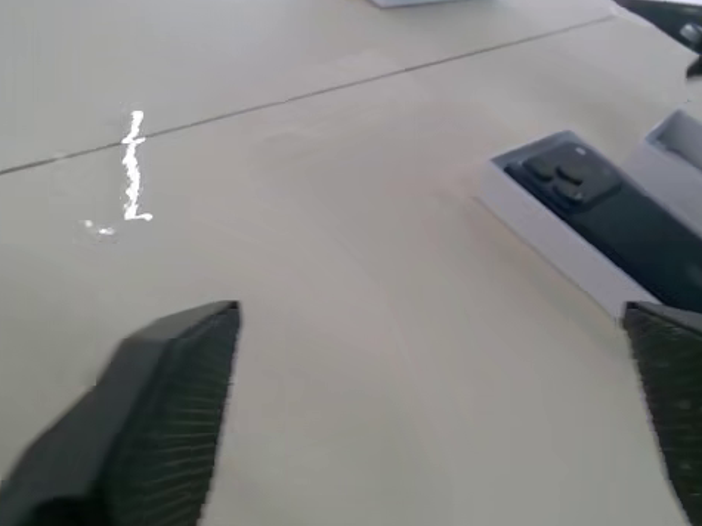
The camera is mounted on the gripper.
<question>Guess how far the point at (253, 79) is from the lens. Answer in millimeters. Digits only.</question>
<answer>309</answer>
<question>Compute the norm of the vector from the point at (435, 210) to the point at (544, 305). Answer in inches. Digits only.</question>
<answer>3</answer>
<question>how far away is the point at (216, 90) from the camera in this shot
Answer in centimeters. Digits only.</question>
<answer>29</answer>
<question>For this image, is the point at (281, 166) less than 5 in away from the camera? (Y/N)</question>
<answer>N</answer>
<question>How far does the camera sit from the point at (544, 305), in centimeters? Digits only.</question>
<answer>25</answer>
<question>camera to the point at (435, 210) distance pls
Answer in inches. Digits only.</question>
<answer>11</answer>
